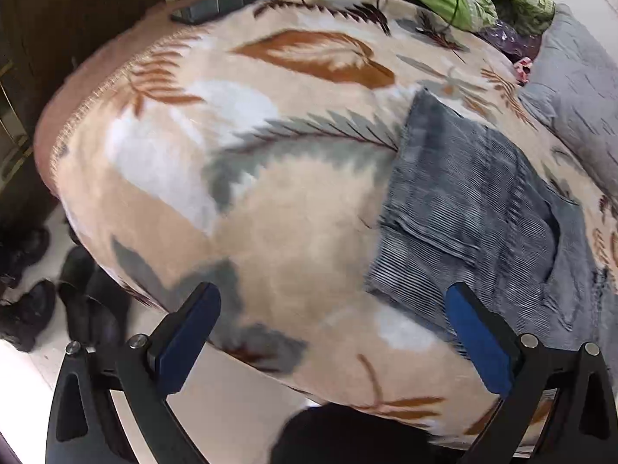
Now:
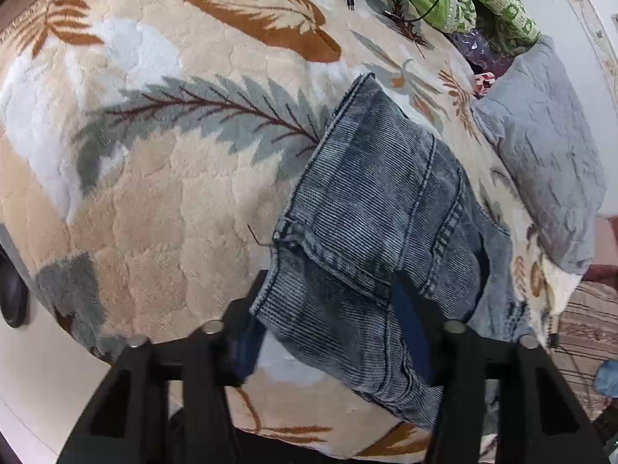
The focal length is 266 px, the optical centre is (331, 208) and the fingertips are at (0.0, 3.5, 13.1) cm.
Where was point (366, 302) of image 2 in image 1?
[458, 262]
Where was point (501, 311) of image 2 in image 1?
[585, 280]
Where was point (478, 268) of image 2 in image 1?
[549, 230]
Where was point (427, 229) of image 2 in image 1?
[498, 202]
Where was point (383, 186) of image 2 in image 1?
[455, 173]
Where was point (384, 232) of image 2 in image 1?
[463, 207]
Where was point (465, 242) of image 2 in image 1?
[532, 209]
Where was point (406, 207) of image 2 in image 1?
[477, 186]
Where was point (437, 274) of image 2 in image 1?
[514, 238]
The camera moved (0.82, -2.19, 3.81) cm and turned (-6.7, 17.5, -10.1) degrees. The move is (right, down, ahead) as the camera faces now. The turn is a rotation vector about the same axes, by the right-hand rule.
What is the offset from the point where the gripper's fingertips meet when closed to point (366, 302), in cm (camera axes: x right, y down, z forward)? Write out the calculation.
In image 1: (458, 262)
Lens distortion: large, but it mostly cancels out here
Corrected for the turn = (458, 262) rotated by (6.7, -17.5, 10.1) degrees = (360, 239)
Shift in y = 239 - 302 = -63 px
Pixels from centre = 239 - 208 = 31 px
Depth = (focal length * move down - pixels from centre * move ahead) / shift = (266 * (-2.19) - 31 * 3.81) / (-63) = (-582.54 - 118.11) / (-63) = -700.65 / (-63) = 11.1 cm
Right of the camera ≈ 1.5 cm
Down from the camera ≈ 4.1 cm
From the fingertips = (right, down, depth) - fingertips = (1.5, 4.1, 11.1) - (0.0, 3.5, 13.1) = (1.5, 0.6, -2.0) cm
Between the fingers? yes
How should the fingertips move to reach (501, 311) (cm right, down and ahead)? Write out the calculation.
In image 1: (585, 280)
Lens distortion: too large to triangulate
Depth by eye ≈ 26.4 cm
Right of the camera ≈ 21.3 cm
Down from the camera ≈ 12.9 cm
From the fingertips = (right, down, depth) - fingertips = (21.3, 12.9, 26.4) - (0.0, 3.5, 13.1) = (21.3, 9.4, 13.3) cm
Between the fingers? no
